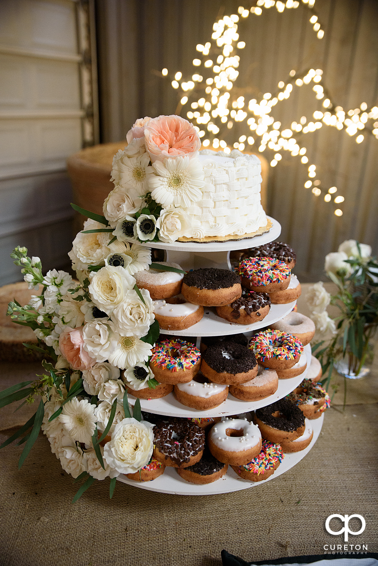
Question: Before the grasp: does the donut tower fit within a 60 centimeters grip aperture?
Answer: Yep.

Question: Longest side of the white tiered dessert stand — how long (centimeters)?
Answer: 38.1

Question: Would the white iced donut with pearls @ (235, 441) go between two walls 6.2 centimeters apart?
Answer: Nope.

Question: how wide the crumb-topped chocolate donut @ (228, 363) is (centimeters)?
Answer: 8.2

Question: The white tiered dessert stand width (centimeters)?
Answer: 26.7

